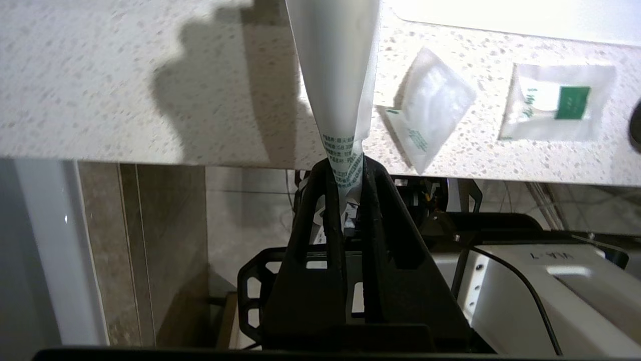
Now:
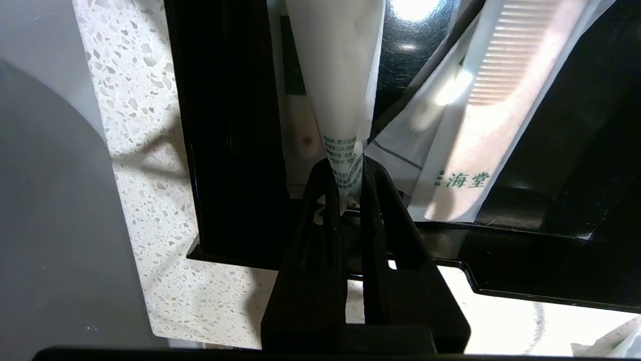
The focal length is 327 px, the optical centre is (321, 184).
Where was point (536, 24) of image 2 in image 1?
out of view
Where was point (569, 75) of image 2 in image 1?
out of view
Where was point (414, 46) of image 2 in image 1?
out of view
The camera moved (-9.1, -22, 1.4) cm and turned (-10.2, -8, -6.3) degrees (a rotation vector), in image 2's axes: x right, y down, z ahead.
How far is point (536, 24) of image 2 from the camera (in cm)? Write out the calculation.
Same point in image 1: out of view, so can't triangulate
Depth by eye ≈ 10.6 cm
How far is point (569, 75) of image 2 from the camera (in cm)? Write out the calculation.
Same point in image 1: out of view, so can't triangulate
Depth by eye ≈ 13.3 cm
